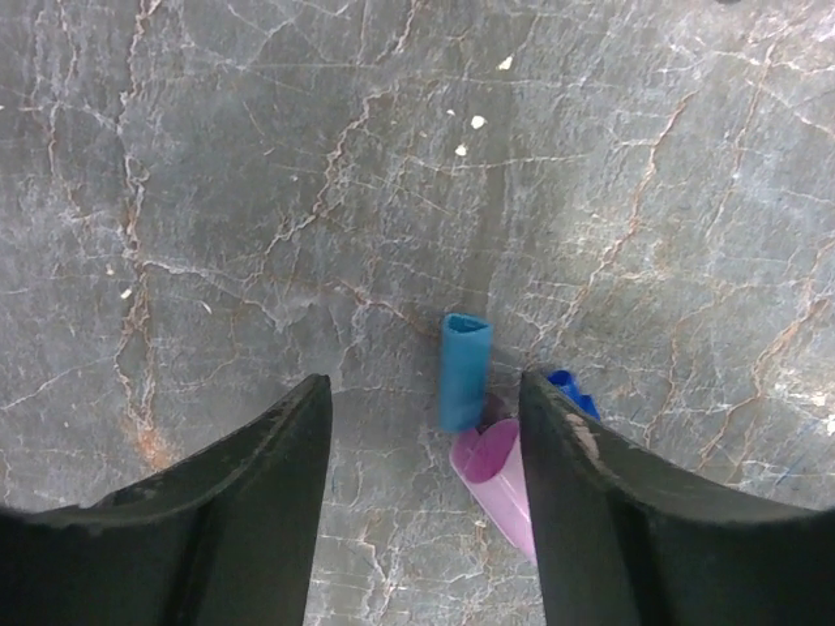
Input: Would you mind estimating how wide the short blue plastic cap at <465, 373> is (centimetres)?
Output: 1.3 cm wide.
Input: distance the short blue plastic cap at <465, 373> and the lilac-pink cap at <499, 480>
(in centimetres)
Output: Roughly 2.9 cm.
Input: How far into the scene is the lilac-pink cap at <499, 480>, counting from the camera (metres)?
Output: About 0.145 m.
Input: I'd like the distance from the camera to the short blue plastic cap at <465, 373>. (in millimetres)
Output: 150 mm, roughly.
